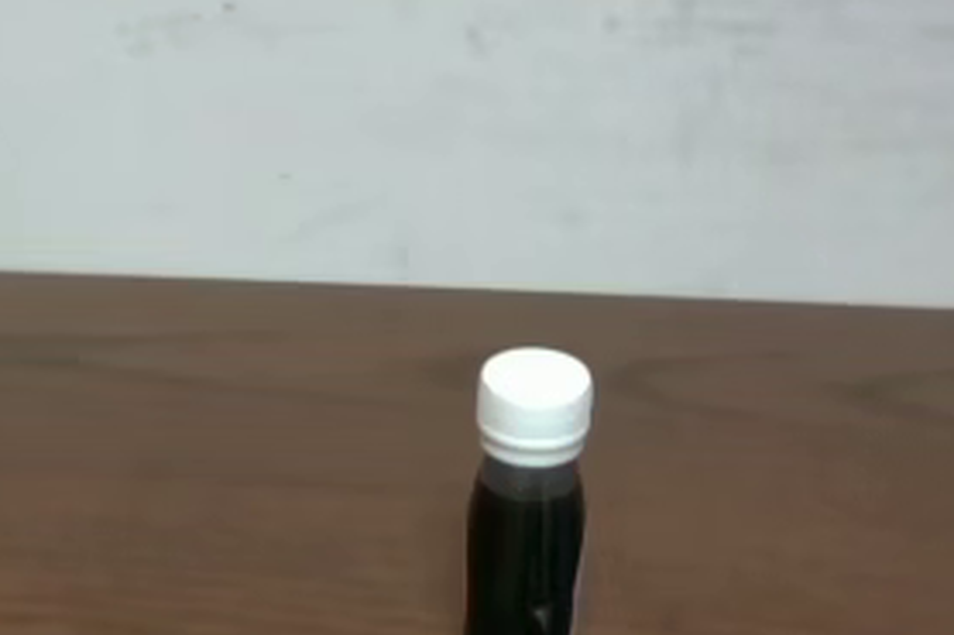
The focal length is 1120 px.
Planning a pinch grasp on the white cap: how wide is it? A rough figure will do. Reply in plain English.

The physical width of the white cap comes out to 3cm.

